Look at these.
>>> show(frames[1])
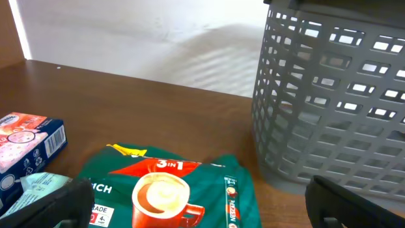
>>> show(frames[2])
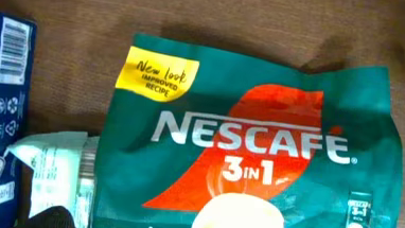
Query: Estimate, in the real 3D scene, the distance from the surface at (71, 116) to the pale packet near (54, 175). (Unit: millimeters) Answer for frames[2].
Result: About 55 millimetres.
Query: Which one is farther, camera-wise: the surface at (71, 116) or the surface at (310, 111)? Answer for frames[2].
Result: The surface at (71, 116).
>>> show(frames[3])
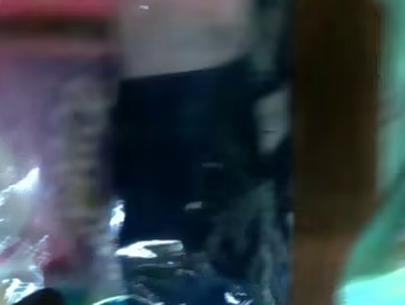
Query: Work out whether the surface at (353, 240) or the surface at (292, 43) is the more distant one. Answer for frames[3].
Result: The surface at (353, 240).
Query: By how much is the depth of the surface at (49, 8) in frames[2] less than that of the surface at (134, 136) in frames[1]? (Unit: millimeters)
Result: 99 millimetres.
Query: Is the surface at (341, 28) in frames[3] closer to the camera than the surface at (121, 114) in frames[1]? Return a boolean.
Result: True
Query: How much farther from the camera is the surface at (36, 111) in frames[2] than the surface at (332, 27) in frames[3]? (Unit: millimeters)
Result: 183 millimetres.
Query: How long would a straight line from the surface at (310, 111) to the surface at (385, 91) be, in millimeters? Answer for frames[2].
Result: About 56 millimetres.
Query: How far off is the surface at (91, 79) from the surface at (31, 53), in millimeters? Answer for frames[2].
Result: About 49 millimetres.
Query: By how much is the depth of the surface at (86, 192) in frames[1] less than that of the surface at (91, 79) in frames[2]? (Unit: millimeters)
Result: 203 millimetres.
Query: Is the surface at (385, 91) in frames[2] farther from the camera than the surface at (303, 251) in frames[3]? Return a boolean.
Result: True
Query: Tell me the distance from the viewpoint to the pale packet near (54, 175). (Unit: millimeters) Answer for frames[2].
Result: About 258 millimetres.
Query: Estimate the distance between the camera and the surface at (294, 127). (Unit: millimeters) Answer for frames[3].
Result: About 129 millimetres.
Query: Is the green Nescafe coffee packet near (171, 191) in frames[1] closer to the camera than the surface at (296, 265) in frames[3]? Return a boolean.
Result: False
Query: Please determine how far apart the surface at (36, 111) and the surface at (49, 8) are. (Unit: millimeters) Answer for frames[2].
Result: About 83 millimetres.
